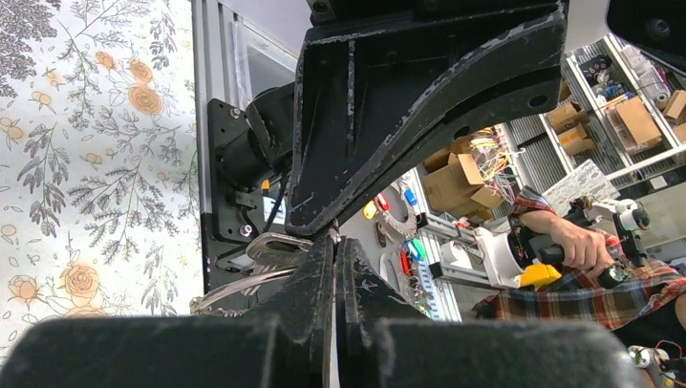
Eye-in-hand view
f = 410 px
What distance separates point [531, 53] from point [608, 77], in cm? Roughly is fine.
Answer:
403cm
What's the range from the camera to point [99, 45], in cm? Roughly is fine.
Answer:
45cm
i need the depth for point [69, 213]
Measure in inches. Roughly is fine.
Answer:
14in
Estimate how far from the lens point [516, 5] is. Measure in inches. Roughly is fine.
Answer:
6in
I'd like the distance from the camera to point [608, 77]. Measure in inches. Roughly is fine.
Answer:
134in
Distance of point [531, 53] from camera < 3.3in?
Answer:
no
